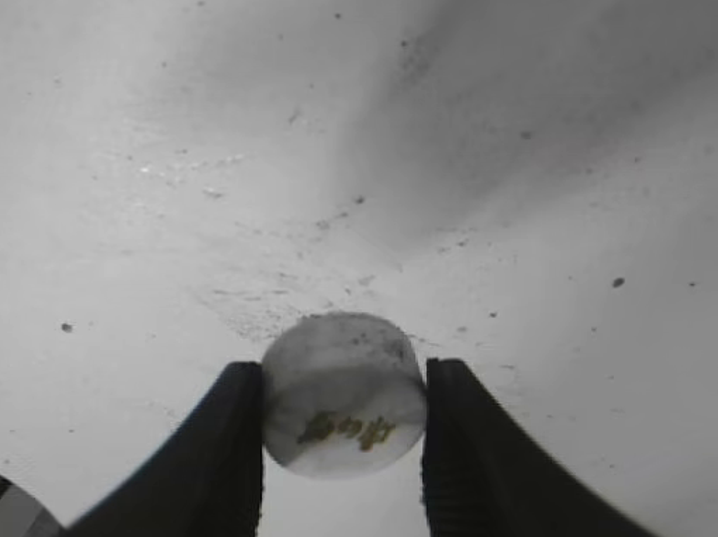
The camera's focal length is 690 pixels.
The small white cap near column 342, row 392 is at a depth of 10.9 centimeters.
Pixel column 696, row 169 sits 15.0 centimeters from the camera.
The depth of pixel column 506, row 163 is 15.1 centimeters.
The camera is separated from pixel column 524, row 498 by 7.7 centimeters.
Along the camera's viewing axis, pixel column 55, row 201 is 16.2 centimeters out.
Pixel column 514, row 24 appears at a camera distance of 13.6 centimeters.
